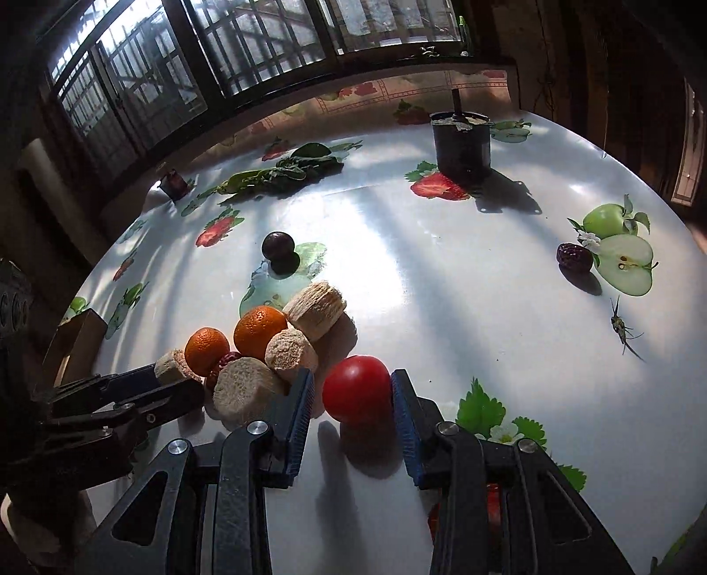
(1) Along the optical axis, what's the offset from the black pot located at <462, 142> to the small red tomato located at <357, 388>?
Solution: -9.1 centimetres
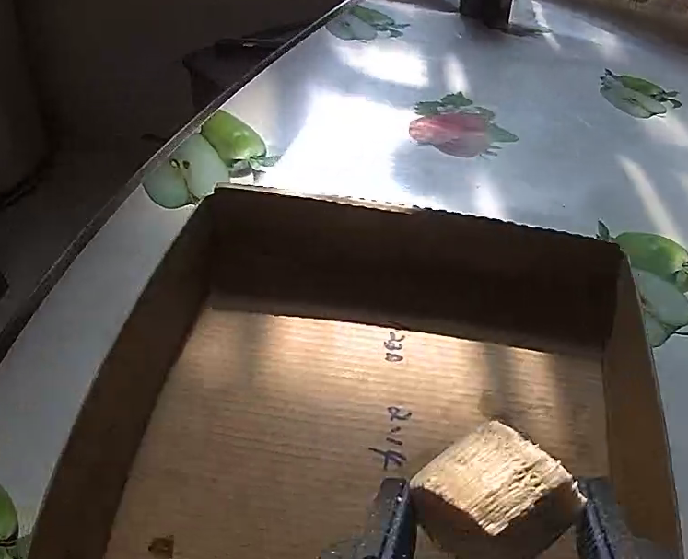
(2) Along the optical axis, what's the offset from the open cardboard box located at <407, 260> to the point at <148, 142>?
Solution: 148.1 centimetres
